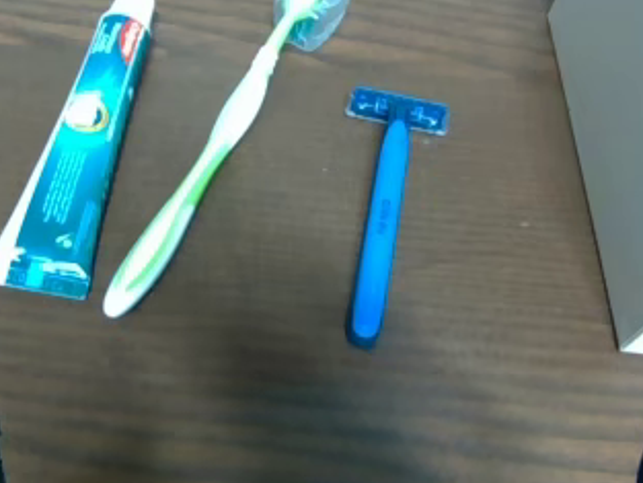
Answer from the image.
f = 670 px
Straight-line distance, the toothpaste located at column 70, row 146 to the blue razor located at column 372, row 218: 11.2 cm.
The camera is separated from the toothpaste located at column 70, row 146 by 23.8 cm.
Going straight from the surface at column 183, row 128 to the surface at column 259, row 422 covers 12.5 cm.
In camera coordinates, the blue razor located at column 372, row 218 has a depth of 24.4 cm.
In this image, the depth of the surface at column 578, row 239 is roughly 26.2 cm.
